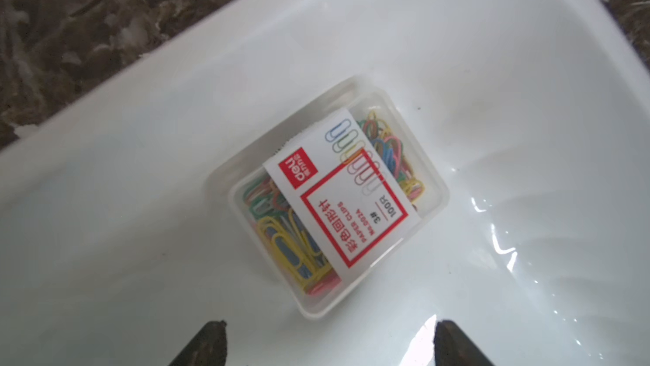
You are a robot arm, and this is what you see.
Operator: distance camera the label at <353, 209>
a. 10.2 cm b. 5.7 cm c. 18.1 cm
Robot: a
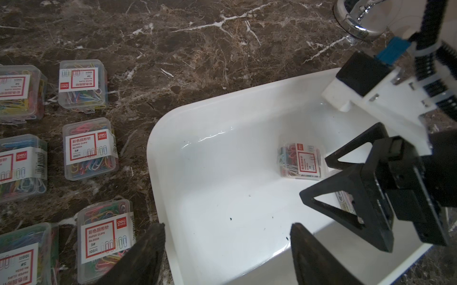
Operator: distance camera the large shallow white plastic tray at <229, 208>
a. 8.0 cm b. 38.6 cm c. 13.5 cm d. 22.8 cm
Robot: d
